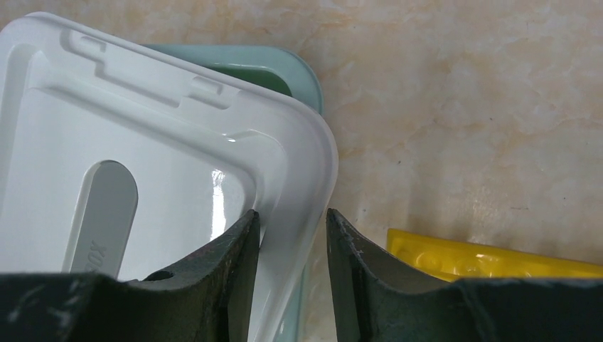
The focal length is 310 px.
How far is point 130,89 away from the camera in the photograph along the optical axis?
0.156 m

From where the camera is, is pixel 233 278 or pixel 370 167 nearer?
pixel 233 278

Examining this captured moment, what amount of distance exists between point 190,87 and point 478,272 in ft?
0.856

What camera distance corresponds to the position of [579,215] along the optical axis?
0.799ft

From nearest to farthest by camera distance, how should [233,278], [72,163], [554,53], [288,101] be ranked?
[233,278]
[288,101]
[72,163]
[554,53]

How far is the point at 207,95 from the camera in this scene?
0.145 m

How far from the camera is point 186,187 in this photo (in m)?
0.153

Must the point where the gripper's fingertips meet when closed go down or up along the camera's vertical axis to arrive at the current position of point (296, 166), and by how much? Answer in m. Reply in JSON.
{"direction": "up", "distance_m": 0.023}

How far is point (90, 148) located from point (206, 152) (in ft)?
0.230

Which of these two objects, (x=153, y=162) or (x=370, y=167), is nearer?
(x=153, y=162)

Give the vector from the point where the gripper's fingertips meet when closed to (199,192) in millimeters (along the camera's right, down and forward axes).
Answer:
(-46, -11, 3)

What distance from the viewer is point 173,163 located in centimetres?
15.3

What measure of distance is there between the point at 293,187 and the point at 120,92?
0.340 feet

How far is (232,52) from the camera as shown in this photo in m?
0.151

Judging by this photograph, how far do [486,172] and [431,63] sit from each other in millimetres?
103

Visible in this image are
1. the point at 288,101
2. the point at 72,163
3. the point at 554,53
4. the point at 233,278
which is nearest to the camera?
the point at 233,278

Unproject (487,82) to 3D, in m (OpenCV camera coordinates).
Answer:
(0.154, -0.075, 0.252)

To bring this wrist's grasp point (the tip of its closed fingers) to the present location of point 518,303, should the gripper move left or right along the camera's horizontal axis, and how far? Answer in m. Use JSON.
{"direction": "right", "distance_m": 0.028}

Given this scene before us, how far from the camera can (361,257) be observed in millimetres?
88

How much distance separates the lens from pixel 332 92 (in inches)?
11.33

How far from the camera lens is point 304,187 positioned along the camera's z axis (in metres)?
0.140

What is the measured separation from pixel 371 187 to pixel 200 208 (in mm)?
176

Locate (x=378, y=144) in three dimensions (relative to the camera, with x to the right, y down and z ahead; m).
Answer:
(0.070, -0.026, 0.281)

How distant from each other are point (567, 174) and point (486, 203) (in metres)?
0.063

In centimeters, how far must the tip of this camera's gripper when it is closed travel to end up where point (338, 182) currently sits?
15.0

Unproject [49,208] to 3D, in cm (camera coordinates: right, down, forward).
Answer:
(-14.8, 2.1, 17.8)

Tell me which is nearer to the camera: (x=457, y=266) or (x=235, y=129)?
(x=235, y=129)
